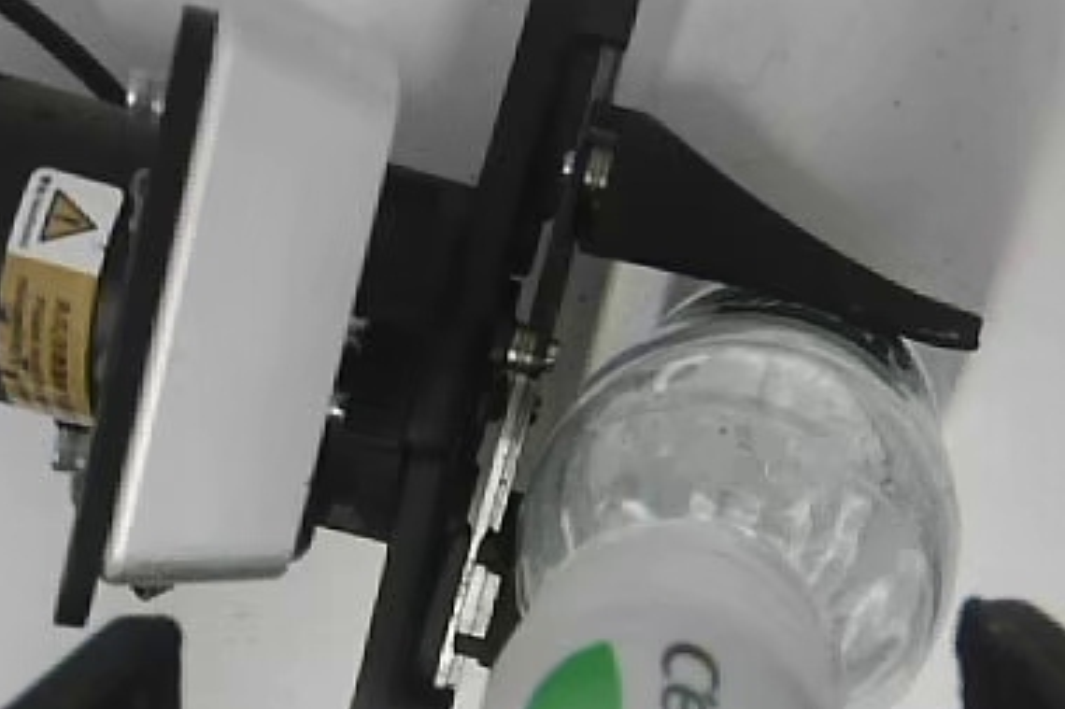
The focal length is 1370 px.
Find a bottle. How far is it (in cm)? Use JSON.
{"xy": [766, 620], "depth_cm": 12.4}
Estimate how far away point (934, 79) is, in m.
0.270
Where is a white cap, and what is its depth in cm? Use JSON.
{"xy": [668, 699], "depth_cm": 12.4}
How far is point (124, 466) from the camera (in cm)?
17.0
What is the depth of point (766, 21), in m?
0.275
